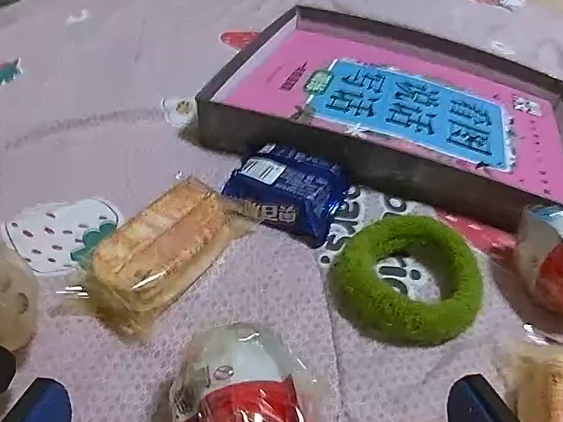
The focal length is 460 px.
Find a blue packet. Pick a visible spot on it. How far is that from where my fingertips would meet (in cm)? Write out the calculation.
Where the fingertips would meet: at (266, 374), depth ≈ 12.9 cm
Blue packet: at (297, 190), depth ≈ 25.2 cm
Forward = object depth − fingertip depth = 25.2 − 12.9 = 12.3 cm
Right of the fingertips ≈ 1.8 cm
Down from the fingertips ≈ -6.9 cm
Distance = √(forward² + right² + down²) = √(12.3² + 1.8² + (-6.9)²) = 14.2 cm
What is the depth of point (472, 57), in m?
0.40
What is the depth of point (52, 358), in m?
0.19
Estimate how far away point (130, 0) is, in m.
0.49
